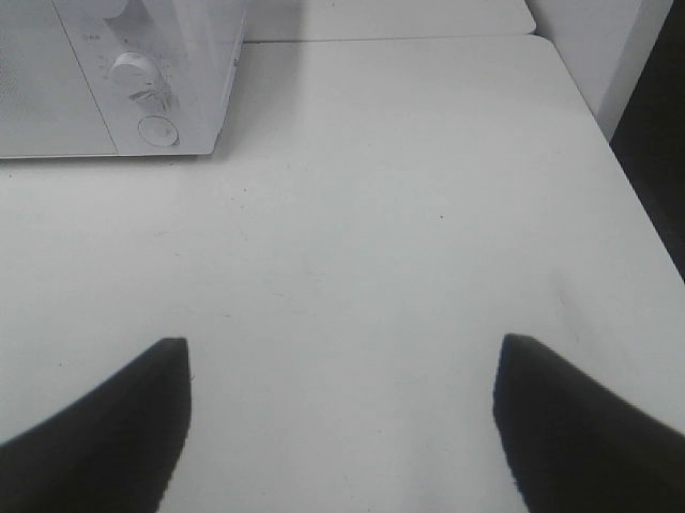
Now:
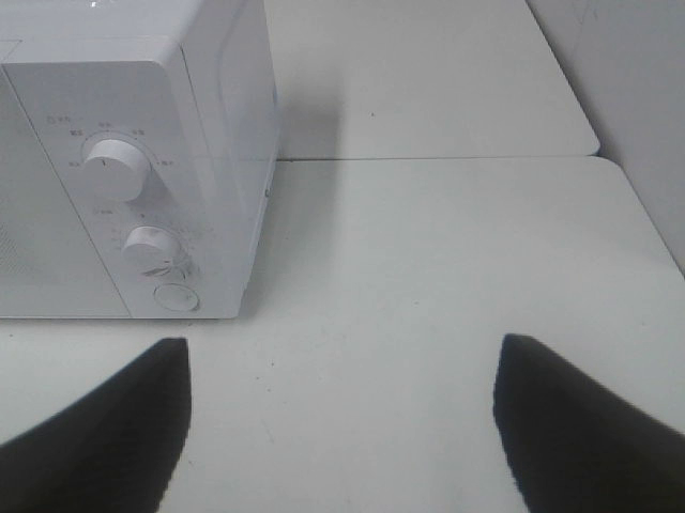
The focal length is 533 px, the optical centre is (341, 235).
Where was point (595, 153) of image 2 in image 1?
[532, 32]
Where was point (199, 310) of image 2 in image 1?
[179, 145]
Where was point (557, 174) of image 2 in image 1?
[496, 49]
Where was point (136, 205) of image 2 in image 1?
[120, 29]
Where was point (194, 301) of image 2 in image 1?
[174, 136]
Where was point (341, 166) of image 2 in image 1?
[304, 46]
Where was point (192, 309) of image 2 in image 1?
[172, 144]
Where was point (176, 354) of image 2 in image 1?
on the gripper
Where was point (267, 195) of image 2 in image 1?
[236, 66]
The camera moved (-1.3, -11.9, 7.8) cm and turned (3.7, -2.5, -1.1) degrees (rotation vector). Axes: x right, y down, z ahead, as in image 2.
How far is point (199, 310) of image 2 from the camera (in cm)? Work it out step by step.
Same point in image 1: (179, 145)
Lens distortion: small
With the camera's turn undone = (179, 145) rotated by (-3.7, 2.5, 1.1) degrees = (207, 178)
Disparity in y = 178 − 310 = -132 px
Pixels from centre = 178 − 235 = -57 px
Depth = (focal length × move down − pixels from centre × move ahead) / disparity = (533 × (-11.9) − (-57) × 7.8) / (-132) = (-6342.7 − (-444.6)) / (-132) = -5898.1 / (-132) = 44.7 cm
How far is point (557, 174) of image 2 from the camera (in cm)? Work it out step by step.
Same point in image 1: (496, 49)
Lens distortion: small
With the camera's turn undone = (496, 49) rotated by (-3.7, 2.5, 1.1) degrees = (521, 88)
Disparity in y = 88 − 174 = -86 px
Pixels from centre = 88 − 235 = -147 px
Depth = (focal length × move down − pixels from centre × move ahead) / disparity = (533 × (-11.9) − (-147) × 7.8) / (-86) = (-6342.7 − (-1146.6)) / (-86) = -5196.1 / (-86) = 60.4 cm
